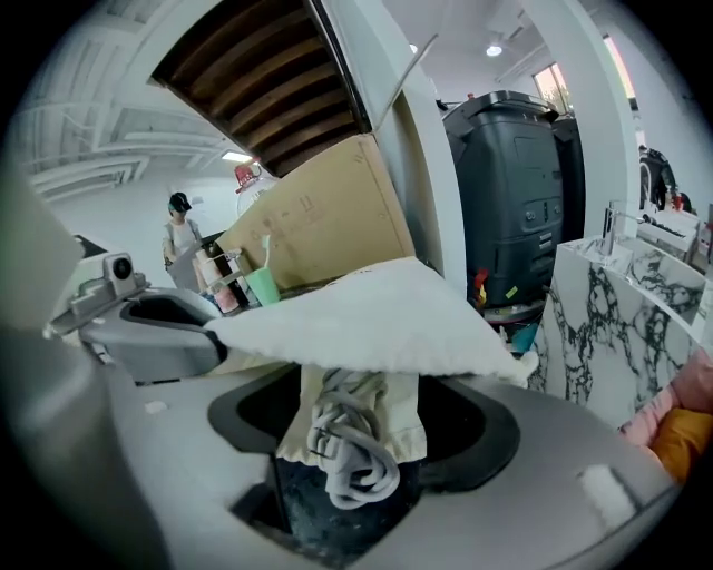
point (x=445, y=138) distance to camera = 404 mm
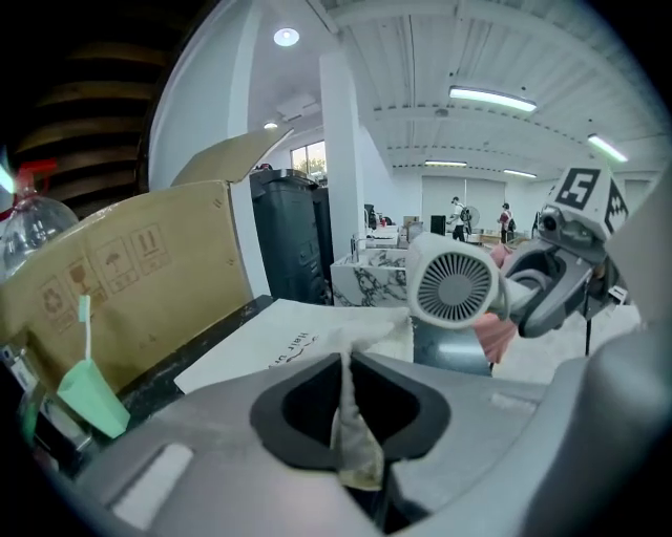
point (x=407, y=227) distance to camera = 4492 mm
